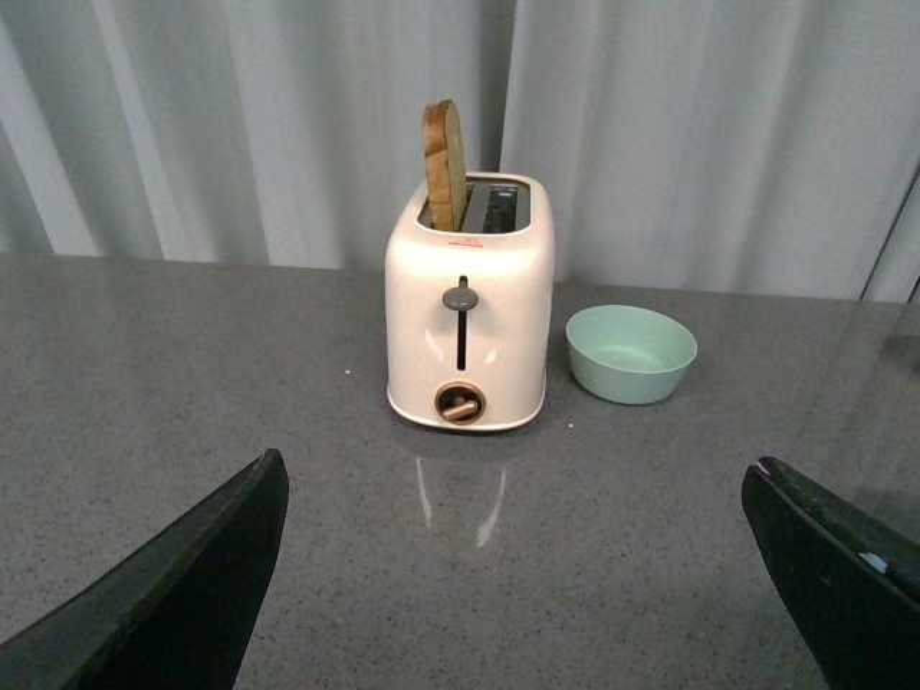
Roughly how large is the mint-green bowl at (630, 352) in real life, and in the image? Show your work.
Real size ~ 11.4 cm
Opposite edges: (569, 355), (696, 355)
Apparent size = 696 - 569 = 127 px
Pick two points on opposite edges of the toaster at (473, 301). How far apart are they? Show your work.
Real size ~ 12.2 cm
Opposite edges: (385, 301), (551, 301)
Apparent size = 551 - 385 = 166 px
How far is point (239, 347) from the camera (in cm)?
59.1
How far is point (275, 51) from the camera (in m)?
0.61
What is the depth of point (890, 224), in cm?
66.1
